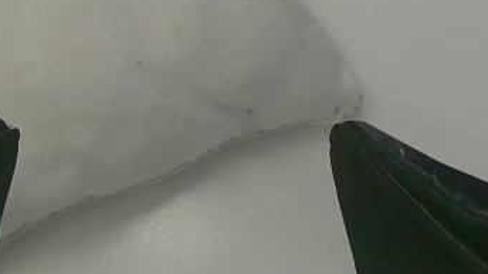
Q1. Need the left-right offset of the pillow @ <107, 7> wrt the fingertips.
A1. Left: 5.1 cm.

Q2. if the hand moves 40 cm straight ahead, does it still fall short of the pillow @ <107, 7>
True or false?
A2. False.

